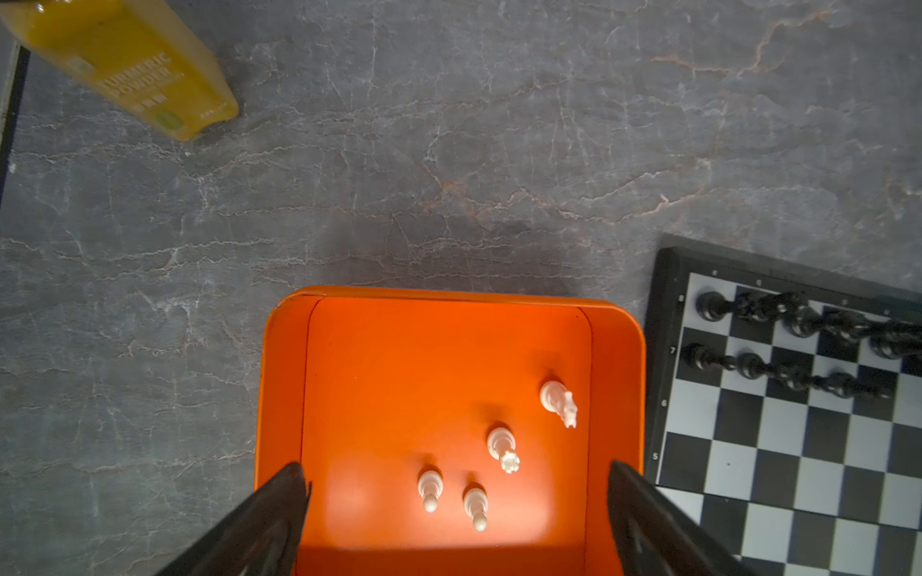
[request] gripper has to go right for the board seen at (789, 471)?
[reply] Yep.
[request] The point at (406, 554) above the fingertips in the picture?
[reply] Nope.
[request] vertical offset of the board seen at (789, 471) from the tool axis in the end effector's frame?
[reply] 4.1 in down.
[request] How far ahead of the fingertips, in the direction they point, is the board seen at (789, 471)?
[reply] 3.0 in.
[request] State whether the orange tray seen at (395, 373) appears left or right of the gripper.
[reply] Left.
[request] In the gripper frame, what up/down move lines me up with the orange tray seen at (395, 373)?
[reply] 1.8 in down.
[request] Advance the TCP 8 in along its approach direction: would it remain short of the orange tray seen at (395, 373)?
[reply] Nope.
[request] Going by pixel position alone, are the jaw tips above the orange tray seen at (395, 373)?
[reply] Nope.
